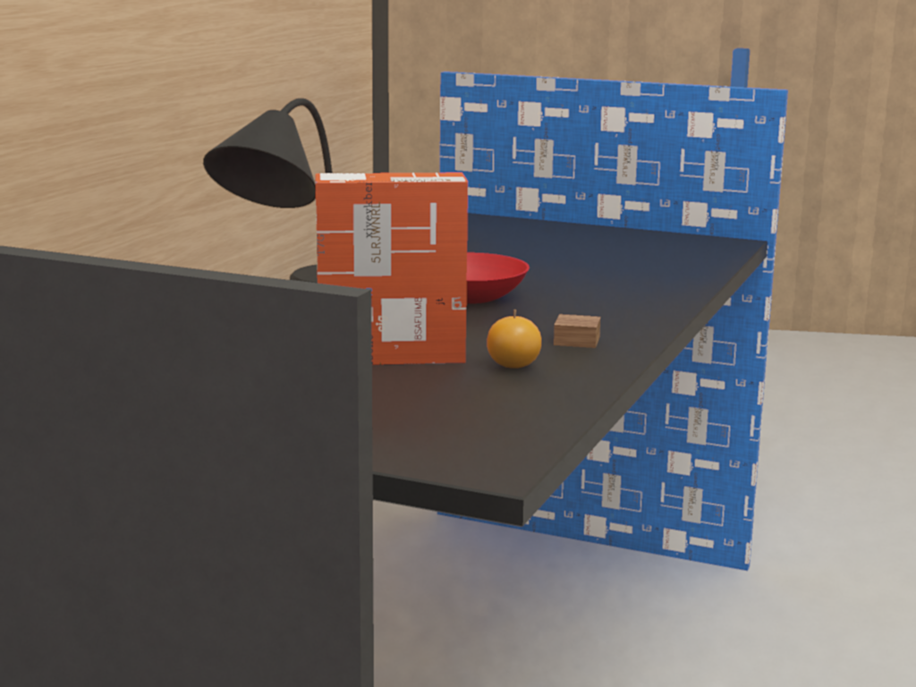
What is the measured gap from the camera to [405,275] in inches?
62.87

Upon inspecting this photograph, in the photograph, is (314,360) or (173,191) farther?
(173,191)

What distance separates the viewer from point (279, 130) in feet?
5.609

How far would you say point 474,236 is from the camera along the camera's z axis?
2313 millimetres

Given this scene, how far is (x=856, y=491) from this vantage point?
2.840m

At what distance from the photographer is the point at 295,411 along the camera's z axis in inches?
35.30

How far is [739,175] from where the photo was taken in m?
2.297

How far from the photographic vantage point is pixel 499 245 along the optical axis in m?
2.250

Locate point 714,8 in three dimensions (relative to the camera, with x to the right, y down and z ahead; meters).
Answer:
(0.703, -0.919, 3.762)

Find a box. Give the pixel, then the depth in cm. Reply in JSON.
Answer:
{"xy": [400, 258], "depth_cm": 159.0}

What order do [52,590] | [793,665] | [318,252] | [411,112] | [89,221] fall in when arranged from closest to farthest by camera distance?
1. [52,590]
2. [318,252]
3. [89,221]
4. [793,665]
5. [411,112]

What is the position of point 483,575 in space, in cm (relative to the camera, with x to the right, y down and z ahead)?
(4.6, 41.5, 245.0)

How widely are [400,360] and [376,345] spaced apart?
35 mm

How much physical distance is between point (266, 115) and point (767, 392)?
6.687ft

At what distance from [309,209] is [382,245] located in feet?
2.677

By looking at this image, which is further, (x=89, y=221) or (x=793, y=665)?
(x=793, y=665)

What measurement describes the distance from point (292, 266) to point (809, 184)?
6.590 ft

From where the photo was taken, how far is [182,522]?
37.73 inches
